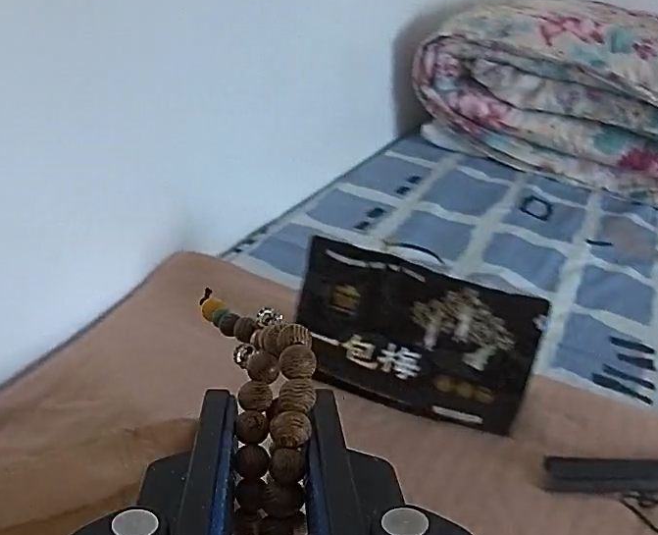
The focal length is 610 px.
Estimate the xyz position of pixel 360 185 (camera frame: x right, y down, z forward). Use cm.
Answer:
(5.7, -14.6, 107.2)

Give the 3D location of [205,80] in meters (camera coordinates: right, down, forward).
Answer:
(-0.153, -0.234, 0.723)

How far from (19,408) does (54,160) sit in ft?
0.849

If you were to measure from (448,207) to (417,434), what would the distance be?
0.518 metres

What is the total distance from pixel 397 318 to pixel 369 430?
0.111 meters

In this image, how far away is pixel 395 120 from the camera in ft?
4.118

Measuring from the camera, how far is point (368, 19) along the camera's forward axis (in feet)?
3.379

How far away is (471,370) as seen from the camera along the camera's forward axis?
544 mm

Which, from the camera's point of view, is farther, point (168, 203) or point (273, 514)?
point (168, 203)

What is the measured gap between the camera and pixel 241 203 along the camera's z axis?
874 millimetres

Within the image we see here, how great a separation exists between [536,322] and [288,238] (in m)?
0.466

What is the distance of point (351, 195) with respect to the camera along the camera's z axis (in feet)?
3.375

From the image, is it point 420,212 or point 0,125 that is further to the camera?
point 420,212

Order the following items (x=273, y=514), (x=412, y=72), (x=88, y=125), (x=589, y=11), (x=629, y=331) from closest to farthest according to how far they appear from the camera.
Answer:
(x=273, y=514), (x=88, y=125), (x=629, y=331), (x=589, y=11), (x=412, y=72)

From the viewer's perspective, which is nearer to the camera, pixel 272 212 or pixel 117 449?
pixel 117 449

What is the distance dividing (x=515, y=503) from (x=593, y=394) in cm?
18.0

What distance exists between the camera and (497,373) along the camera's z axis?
0.535m

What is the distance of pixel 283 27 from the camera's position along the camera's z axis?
82.7 cm

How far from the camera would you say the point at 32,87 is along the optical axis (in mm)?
512

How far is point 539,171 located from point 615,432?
68.6cm

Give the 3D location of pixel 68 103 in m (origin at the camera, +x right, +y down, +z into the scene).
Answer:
(-0.262, -0.167, 0.556)

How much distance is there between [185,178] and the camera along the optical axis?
0.752 m

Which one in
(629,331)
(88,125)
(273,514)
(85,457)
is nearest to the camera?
(273,514)
